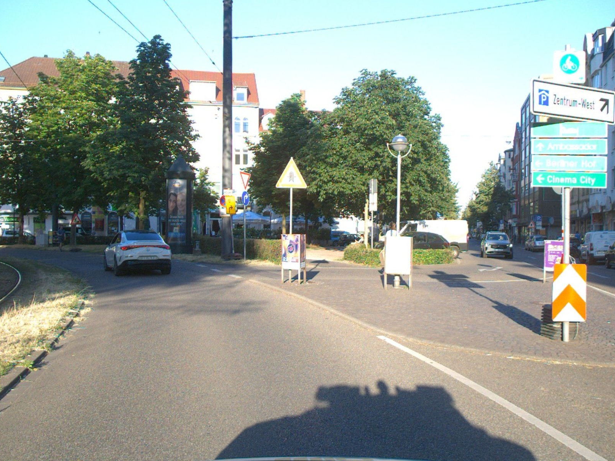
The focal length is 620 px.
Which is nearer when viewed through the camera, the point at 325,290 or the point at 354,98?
the point at 325,290

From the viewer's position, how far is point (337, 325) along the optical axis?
33.3 feet

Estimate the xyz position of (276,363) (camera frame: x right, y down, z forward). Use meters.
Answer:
(-0.36, 1.47, 7.16)

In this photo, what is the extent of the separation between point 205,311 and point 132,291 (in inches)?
188

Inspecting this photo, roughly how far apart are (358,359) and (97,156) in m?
33.1

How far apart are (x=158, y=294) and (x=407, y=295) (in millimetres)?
6046

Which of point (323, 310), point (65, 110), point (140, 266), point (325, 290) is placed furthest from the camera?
point (65, 110)

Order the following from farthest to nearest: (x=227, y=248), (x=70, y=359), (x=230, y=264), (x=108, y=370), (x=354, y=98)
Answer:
(x=354, y=98) > (x=227, y=248) > (x=230, y=264) > (x=70, y=359) > (x=108, y=370)

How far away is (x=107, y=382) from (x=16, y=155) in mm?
49969

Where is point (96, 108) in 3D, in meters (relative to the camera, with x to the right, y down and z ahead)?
(-14.98, -8.28, 43.66)

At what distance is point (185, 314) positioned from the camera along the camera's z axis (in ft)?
37.7

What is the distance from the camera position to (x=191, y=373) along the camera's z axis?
682 centimetres

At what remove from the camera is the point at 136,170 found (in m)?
35.3

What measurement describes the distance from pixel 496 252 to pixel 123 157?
25204mm

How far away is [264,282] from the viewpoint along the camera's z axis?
1736cm

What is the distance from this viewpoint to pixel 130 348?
322 inches

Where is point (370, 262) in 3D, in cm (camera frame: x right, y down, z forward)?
(267, 130, 2650)

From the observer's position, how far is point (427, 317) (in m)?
10.9

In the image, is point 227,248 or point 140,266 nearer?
point 140,266

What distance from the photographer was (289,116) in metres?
41.6

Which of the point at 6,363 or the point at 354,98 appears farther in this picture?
the point at 354,98

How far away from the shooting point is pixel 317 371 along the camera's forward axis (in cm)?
685

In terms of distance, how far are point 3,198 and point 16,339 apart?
49584mm
